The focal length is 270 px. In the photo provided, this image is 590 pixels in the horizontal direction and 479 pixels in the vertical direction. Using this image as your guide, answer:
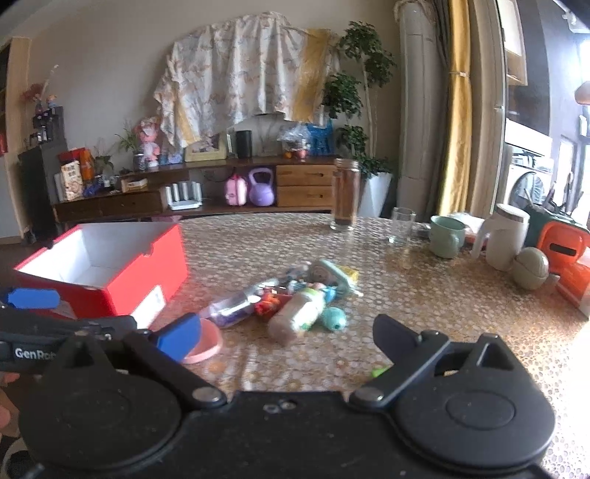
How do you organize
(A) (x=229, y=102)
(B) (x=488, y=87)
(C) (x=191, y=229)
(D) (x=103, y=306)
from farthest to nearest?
(A) (x=229, y=102), (B) (x=488, y=87), (C) (x=191, y=229), (D) (x=103, y=306)

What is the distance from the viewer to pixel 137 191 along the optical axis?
5.812 feet

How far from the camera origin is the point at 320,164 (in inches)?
68.95

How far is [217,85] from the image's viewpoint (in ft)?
5.558

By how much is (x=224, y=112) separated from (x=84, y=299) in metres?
1.855

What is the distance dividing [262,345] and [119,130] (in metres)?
2.354

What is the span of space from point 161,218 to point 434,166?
207.6 centimetres

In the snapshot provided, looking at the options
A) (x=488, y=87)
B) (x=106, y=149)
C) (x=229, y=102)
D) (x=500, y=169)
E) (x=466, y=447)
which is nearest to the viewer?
(x=466, y=447)

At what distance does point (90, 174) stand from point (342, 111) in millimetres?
2166

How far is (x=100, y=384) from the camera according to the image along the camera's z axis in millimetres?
50

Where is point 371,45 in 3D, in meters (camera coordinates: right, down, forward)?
(0.566, -1.414, 1.424)

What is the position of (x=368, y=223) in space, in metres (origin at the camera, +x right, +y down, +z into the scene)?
(0.209, -0.076, 0.700)

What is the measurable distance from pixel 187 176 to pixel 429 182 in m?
1.752

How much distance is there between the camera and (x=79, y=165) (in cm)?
182.0

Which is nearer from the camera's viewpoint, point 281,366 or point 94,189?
point 281,366

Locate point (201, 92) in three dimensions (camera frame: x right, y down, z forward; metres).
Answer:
(-0.652, -1.181, 1.709)

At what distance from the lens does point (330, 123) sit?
188.2 cm

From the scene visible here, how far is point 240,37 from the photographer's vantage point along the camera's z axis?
150.6cm

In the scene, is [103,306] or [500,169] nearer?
[103,306]

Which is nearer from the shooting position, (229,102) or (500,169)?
(500,169)

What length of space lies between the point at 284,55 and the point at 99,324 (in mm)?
2052

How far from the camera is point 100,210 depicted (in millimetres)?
1799

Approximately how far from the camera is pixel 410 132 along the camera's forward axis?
1.647 meters
